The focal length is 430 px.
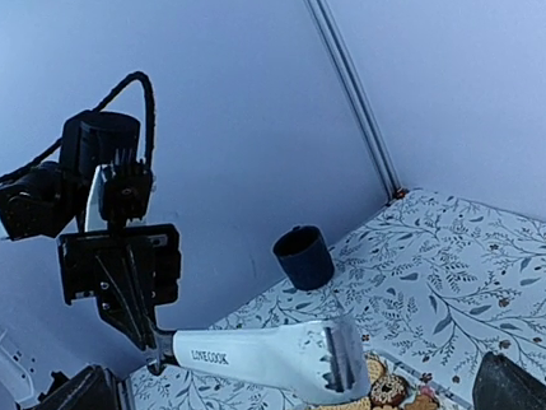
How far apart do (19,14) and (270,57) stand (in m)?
0.480

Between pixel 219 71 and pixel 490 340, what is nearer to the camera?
pixel 490 340

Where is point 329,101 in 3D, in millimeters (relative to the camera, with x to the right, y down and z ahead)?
(116, -214, 875)

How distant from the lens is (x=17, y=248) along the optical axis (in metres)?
0.689

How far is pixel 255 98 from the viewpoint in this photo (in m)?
0.813

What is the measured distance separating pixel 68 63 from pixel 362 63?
0.560 metres

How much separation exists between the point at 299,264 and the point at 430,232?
0.793 feet

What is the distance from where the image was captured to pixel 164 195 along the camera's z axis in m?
0.780

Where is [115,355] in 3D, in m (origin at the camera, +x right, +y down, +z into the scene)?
(-0.315, 0.305, 0.798)

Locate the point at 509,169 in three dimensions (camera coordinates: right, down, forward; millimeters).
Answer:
(381, -51, 627)

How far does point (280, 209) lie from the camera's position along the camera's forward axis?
34.62 inches

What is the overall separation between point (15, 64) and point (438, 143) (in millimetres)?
770

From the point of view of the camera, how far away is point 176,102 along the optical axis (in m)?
0.754

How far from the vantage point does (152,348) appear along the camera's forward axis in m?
0.276

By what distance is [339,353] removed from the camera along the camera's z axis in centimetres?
10.8

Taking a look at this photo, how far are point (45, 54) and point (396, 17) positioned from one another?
0.607 m

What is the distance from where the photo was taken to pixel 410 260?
70.1cm

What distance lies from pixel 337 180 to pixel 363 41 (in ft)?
0.975

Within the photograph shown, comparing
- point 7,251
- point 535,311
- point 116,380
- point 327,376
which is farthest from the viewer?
point 116,380

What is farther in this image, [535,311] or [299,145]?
[299,145]

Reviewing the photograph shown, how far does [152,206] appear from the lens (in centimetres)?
77.5

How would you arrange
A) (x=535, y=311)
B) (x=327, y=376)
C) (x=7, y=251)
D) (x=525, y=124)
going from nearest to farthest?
(x=327, y=376)
(x=535, y=311)
(x=525, y=124)
(x=7, y=251)

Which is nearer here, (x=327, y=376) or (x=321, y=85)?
(x=327, y=376)
